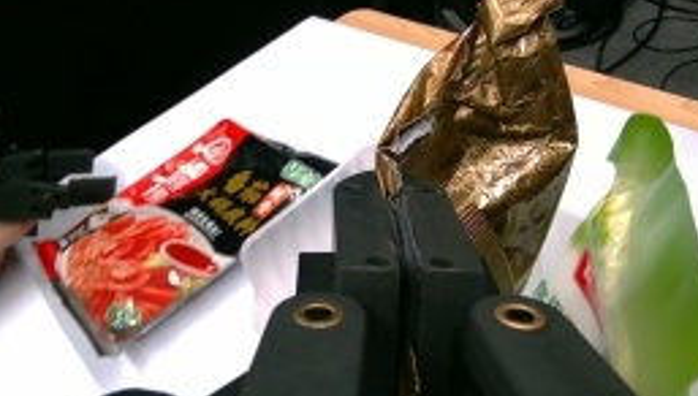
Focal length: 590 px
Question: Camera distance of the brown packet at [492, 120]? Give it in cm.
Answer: 12.1 cm, roughly.

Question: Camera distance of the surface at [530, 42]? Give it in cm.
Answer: 11.5 cm, roughly.

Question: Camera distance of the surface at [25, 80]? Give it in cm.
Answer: 103.4 cm, roughly.

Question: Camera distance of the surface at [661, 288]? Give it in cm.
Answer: 16.2 cm, roughly.

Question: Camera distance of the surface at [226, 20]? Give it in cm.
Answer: 129.5 cm, roughly.

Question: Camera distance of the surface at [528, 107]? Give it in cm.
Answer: 11.9 cm, roughly.

